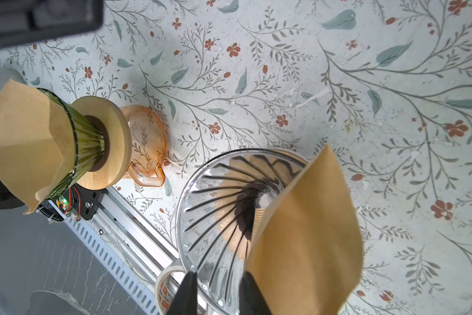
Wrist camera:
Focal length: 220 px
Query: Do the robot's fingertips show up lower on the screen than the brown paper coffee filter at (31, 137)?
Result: Yes.
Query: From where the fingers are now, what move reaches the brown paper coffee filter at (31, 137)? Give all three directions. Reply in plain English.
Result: The arm brings its fingertips to the brown paper coffee filter at (31, 137) by translating the gripper 0.157 metres to the left, 0.017 metres up and 0.116 metres forward.
